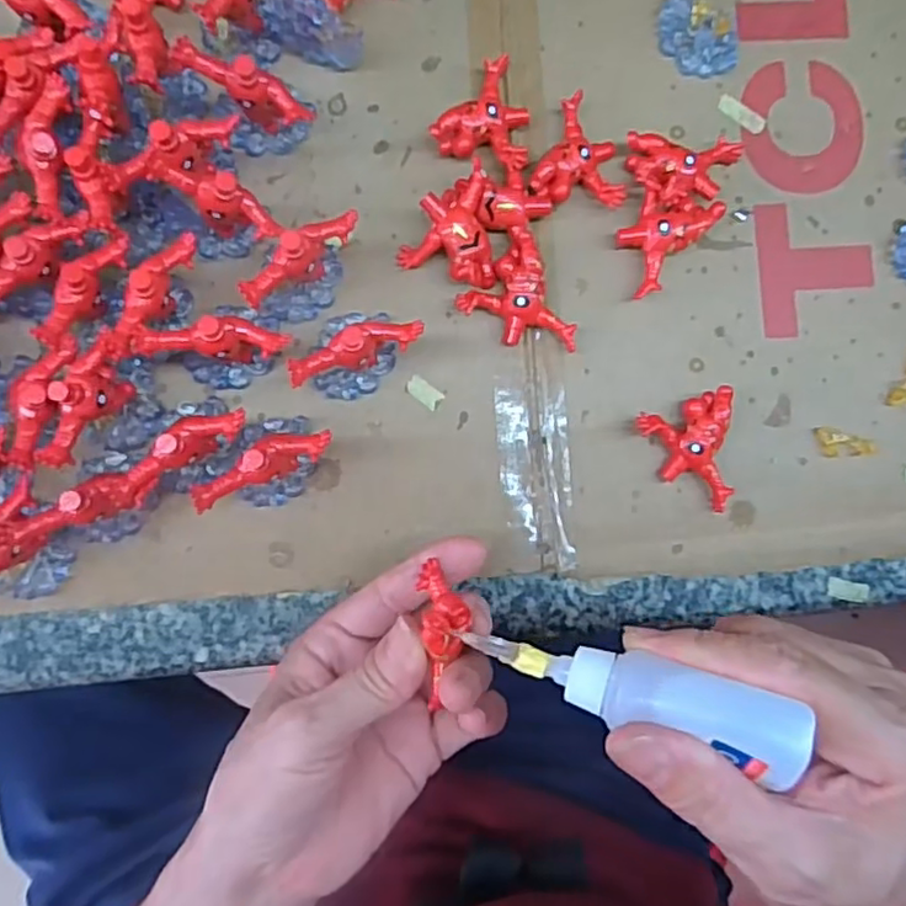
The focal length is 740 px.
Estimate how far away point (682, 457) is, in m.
0.29
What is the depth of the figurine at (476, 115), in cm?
30.5
